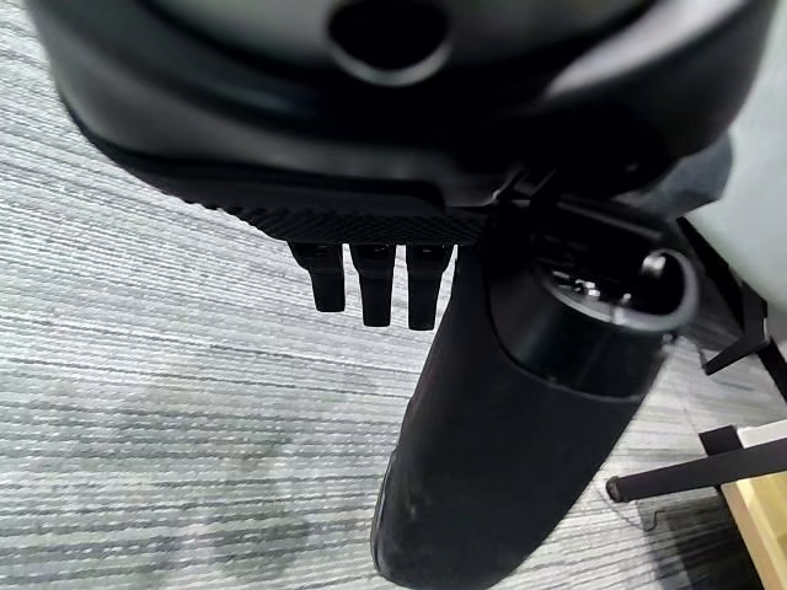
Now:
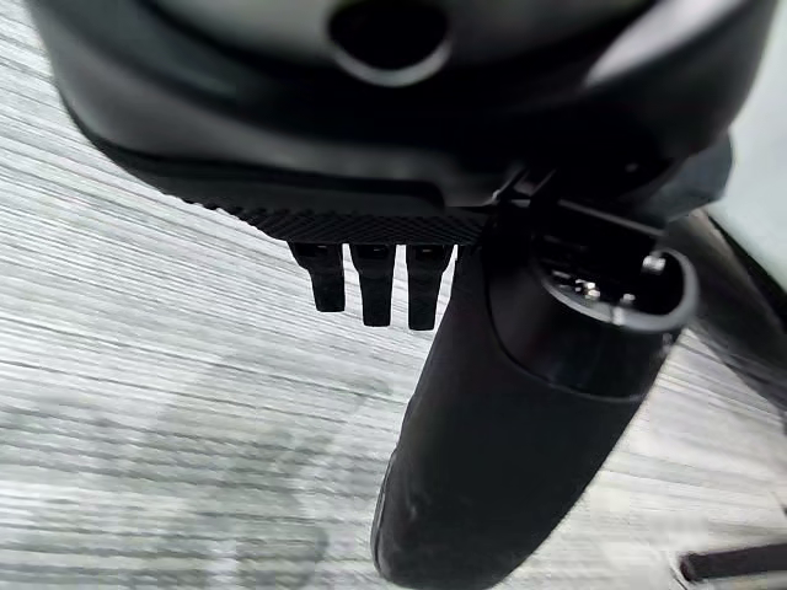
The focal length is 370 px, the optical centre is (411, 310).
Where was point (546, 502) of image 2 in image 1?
on the gripper
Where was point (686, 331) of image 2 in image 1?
hidden
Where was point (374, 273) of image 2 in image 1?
on the gripper
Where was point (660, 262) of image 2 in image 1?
on the gripper
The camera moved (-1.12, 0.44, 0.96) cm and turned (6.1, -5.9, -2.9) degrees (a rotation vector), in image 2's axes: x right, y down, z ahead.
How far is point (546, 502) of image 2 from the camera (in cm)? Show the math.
In image 1: it moves with the camera, so can't triangulate
Estimated depth ~ 6.7 cm
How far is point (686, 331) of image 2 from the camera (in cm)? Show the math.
In image 1: hidden, so can't triangulate
Estimated depth ~ 54.8 cm
